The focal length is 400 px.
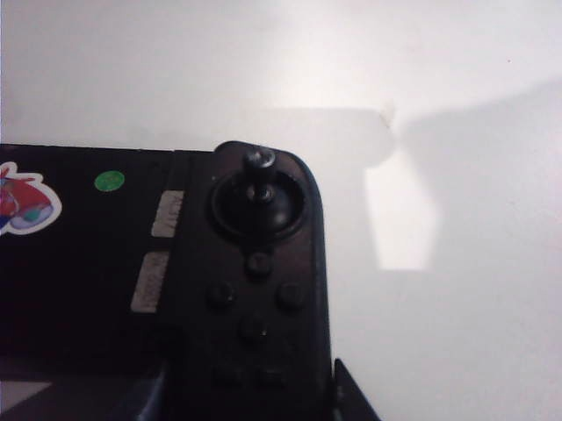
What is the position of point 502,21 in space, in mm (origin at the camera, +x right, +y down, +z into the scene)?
(135, -117, 249)

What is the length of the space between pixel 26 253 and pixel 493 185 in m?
0.18

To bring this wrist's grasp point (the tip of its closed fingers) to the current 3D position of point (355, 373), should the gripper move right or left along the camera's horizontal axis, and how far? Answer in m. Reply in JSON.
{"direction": "right", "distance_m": 0.032}

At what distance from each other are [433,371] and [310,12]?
21.0 cm

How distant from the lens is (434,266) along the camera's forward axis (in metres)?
0.16

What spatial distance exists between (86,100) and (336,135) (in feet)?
0.41

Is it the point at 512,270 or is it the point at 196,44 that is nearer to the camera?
the point at 512,270

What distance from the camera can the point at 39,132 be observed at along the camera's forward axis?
186mm

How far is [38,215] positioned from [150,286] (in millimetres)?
48

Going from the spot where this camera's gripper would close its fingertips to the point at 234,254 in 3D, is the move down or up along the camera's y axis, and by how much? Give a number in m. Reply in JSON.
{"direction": "up", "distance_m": 0.024}

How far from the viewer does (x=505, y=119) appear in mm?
202

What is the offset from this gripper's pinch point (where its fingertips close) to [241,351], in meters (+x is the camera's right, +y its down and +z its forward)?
(-0.002, -0.002, 0.002)

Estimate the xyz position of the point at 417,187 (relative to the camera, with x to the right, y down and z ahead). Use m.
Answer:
(0.058, -0.010, 0.178)

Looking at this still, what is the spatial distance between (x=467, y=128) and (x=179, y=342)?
0.554 feet

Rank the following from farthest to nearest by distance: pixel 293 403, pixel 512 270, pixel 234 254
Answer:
pixel 512 270
pixel 234 254
pixel 293 403

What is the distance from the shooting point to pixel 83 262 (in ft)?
0.40

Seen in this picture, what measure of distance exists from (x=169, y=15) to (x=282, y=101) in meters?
0.10

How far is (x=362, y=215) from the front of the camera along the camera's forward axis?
0.555 ft

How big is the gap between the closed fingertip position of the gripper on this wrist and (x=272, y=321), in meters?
0.01

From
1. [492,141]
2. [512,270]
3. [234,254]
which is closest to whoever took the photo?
[234,254]

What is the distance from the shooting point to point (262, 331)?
3.90 inches

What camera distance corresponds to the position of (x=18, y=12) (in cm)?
23.6

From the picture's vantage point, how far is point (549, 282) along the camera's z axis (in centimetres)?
15.6

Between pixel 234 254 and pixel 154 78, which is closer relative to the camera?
pixel 234 254

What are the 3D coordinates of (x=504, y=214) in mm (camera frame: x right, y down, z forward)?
(94, 2, 172)

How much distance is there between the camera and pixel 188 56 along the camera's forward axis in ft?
0.72

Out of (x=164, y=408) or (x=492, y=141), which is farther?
(x=492, y=141)
